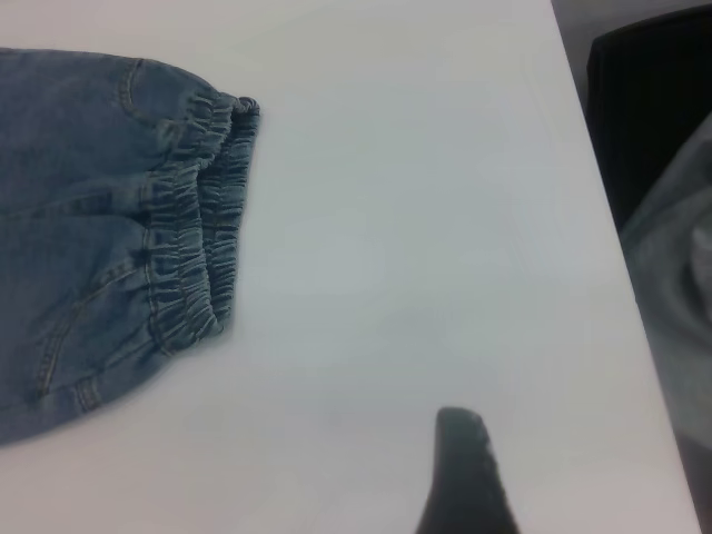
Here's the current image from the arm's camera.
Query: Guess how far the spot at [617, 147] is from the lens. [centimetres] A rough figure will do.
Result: 62 cm
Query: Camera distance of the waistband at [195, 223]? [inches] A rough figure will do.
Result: 20 in
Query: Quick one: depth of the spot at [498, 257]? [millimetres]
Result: 474 mm
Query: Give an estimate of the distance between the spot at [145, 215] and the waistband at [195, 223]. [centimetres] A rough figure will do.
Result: 4 cm
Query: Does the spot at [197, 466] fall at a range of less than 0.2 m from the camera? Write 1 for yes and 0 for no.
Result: 0
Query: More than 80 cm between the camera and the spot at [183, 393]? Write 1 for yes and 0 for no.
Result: 0
